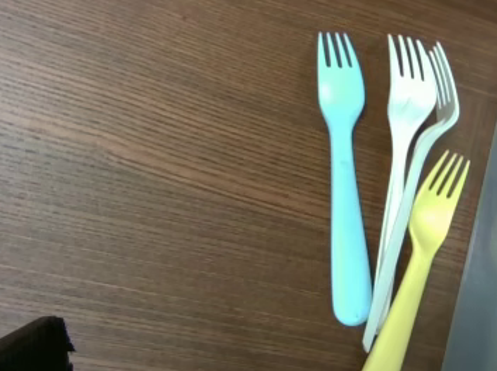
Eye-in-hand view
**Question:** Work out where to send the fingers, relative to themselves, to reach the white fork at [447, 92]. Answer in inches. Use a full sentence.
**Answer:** To touch the white fork at [447, 92], the robot must shift its gripper 3.4 inches right, 0.2 inches up and 6.9 inches forward.

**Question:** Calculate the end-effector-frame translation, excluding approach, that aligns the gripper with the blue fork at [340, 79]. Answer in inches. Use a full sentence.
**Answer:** In the plane at right angles to the fingers, the tool must move to align with the blue fork at [340, 79] by 1.1 inches right and 0.5 inches up.

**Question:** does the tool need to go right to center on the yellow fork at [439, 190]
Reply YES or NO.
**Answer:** YES

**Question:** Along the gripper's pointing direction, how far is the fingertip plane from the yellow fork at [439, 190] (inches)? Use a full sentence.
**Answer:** Along the gripper's pointing direction, the yellow fork at [439, 190] lies ahead of the fingertips by 6.2 inches.

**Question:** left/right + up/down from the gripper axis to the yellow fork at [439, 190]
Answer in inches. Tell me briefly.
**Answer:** It's 3.3 inches right and 1.9 inches down.

